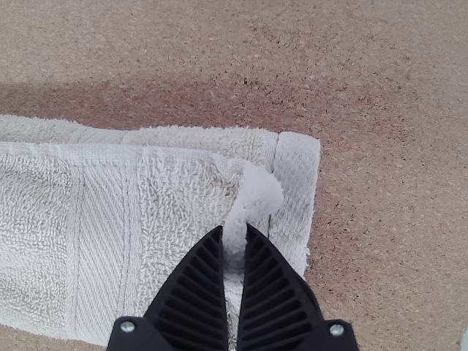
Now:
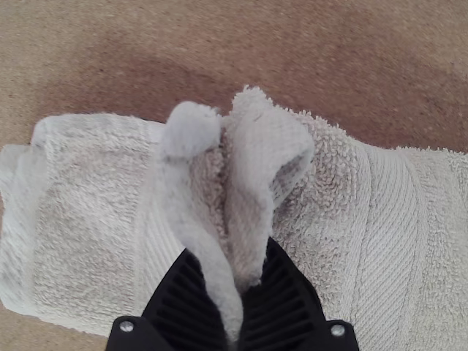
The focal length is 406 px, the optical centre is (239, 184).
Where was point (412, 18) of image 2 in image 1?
out of view
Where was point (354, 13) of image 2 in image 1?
out of view
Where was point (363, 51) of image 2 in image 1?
out of view
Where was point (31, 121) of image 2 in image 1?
out of view
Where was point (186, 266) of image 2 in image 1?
on the gripper
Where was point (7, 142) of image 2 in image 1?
out of view
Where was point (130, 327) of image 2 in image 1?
on the gripper
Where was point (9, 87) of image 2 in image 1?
out of view
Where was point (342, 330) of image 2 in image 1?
on the gripper
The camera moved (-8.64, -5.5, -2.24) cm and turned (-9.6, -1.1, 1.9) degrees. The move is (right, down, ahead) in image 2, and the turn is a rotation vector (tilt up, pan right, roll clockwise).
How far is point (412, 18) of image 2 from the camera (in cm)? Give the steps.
Same point in image 1: out of view, so can't triangulate
Estimated depth ≈ 16.9 cm
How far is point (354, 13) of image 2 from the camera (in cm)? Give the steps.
Same point in image 1: out of view, so can't triangulate
Estimated depth ≈ 16.9 cm
